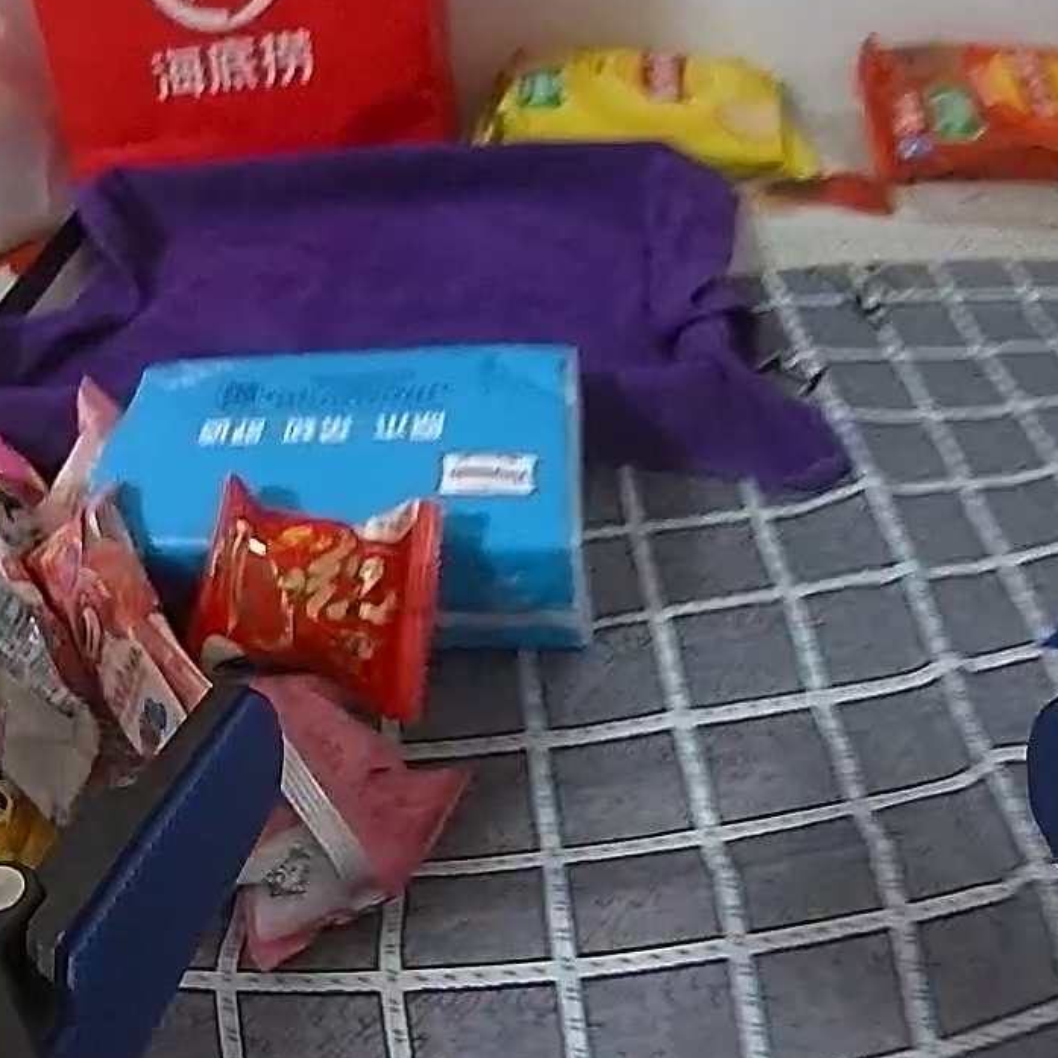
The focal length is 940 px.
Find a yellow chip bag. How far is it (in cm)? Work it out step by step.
Pixel: (717, 110)
Edge pixels: (500, 83), (796, 127)
Span in the image = √((796 - 500)² + (127 - 83)²) = 299 px
Physical span ≈ 17.3 cm
Distance = focal length · physical span / span in the image = 940 · 17.3 / 299 = 54.4 cm
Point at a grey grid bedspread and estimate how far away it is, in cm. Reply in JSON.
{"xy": [743, 1042], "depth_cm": 19.2}
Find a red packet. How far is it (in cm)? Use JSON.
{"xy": [321, 595], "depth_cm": 22.0}
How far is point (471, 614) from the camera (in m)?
0.264
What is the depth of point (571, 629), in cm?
27.5
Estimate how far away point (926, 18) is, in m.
0.581
